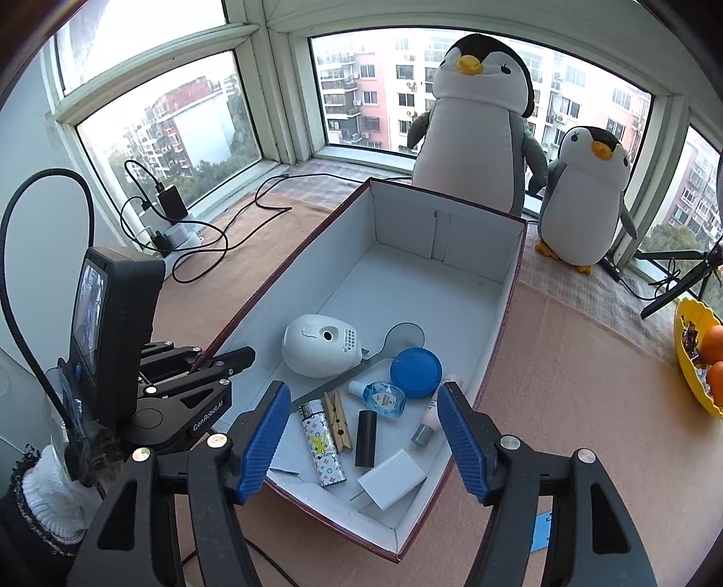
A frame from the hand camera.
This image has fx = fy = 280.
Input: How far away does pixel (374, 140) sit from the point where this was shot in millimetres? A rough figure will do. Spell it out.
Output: five hundred twenty-seven millimetres
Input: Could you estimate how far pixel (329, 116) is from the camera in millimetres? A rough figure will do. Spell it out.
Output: five hundred twenty-four millimetres
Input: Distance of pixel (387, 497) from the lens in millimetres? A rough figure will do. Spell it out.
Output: one hundred eighty-five millimetres
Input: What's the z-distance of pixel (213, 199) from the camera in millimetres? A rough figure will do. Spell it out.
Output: four hundred ninety-six millimetres
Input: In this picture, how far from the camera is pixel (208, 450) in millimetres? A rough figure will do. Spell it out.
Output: sixty-seven millimetres
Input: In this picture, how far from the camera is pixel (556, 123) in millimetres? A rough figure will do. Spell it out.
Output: two hundred eighty-three millimetres
